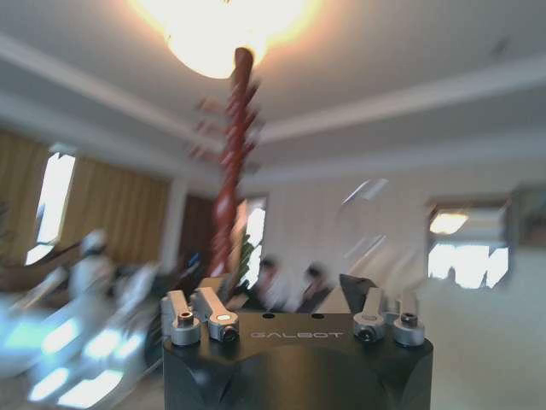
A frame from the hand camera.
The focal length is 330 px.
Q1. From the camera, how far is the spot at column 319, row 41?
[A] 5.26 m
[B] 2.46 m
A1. B

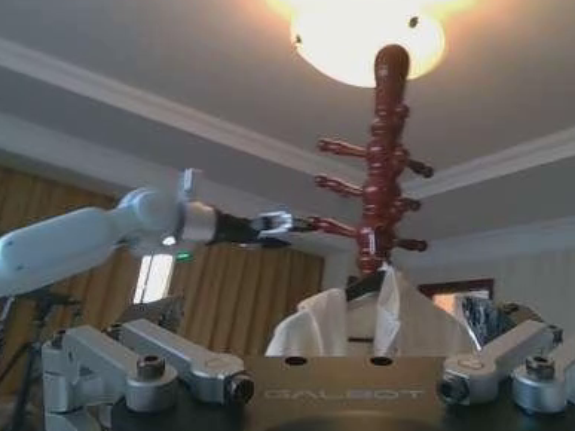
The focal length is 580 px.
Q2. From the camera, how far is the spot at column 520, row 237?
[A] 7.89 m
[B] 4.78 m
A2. B

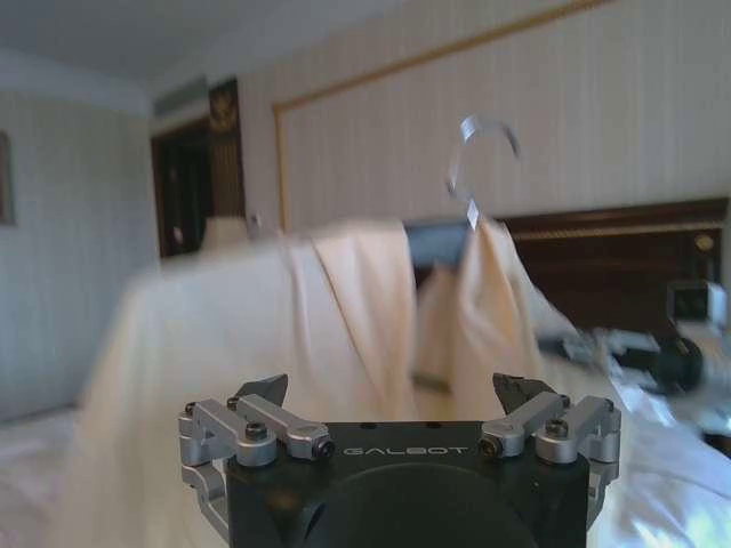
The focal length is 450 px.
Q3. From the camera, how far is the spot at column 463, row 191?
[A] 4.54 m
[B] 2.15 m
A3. B

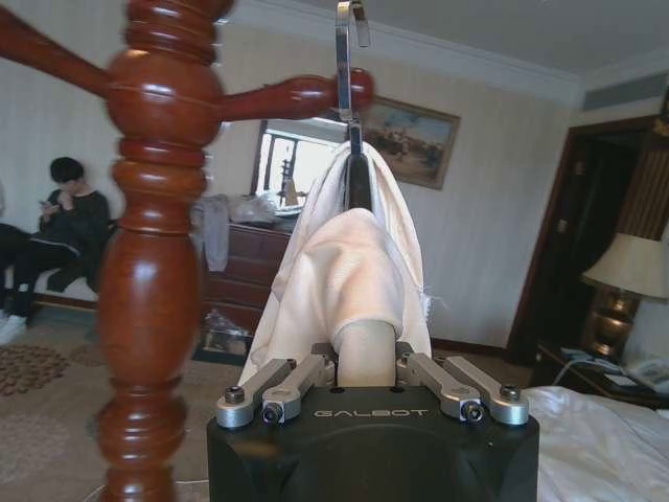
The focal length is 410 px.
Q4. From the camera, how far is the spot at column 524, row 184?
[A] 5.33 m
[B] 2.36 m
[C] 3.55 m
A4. C

